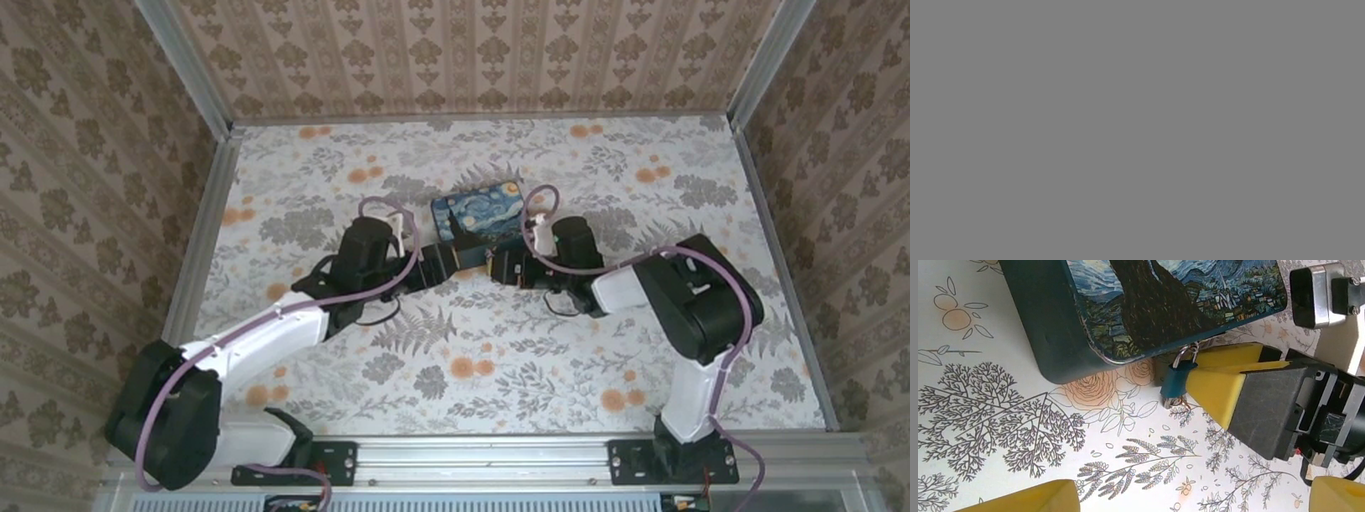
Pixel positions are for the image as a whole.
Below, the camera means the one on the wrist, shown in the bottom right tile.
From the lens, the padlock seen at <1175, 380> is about 22.8 cm away.
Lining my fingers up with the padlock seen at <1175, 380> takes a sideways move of 1.1 cm to the left.
